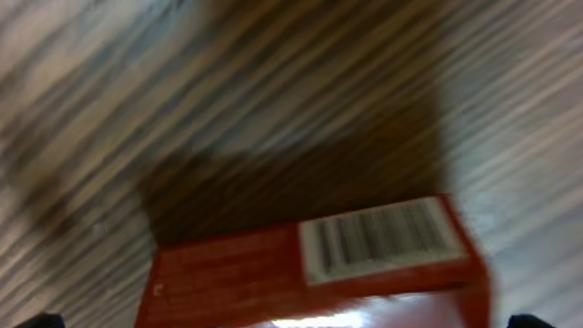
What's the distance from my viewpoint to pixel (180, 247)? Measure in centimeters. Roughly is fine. Maybe 11 centimeters.
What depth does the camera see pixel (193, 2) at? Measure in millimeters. 83 millimeters.
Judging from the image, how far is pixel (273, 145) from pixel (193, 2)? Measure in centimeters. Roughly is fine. 3 centimeters
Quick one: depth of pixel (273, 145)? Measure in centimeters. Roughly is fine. 10 centimeters, roughly.
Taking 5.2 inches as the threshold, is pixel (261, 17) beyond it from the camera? No.
